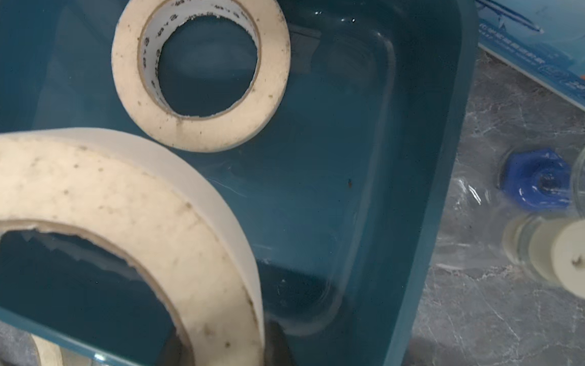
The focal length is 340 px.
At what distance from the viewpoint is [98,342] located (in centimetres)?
18.7

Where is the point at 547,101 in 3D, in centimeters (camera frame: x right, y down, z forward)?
(16.3, -5.2, 26.3)

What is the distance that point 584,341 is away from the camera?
0.898ft

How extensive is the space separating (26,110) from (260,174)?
0.20 metres

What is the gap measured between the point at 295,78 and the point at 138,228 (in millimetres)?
203

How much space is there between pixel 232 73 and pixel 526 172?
202 millimetres

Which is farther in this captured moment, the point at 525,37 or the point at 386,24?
the point at 386,24

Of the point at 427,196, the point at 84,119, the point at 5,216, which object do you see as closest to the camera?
the point at 5,216

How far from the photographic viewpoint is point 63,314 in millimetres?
195

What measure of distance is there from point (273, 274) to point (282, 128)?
99 millimetres

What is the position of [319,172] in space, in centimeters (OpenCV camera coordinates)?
(1.7, -0.8, 25.6)

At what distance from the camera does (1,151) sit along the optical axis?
2.46 inches

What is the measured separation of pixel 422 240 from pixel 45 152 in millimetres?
172

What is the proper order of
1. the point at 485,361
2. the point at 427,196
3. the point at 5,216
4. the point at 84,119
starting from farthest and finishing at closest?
the point at 485,361 → the point at 84,119 → the point at 427,196 → the point at 5,216

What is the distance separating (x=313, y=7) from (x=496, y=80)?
0.13 metres

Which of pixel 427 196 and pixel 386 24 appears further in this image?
pixel 386 24

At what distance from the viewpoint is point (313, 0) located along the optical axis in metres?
0.24

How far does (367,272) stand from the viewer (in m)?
0.24

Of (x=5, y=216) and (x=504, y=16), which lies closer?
(x=5, y=216)

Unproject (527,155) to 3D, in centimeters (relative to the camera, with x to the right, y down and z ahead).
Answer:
(14.7, -1.9, 25.8)

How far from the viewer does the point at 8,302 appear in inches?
7.25

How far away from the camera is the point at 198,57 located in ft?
0.81

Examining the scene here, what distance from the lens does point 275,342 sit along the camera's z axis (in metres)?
0.09
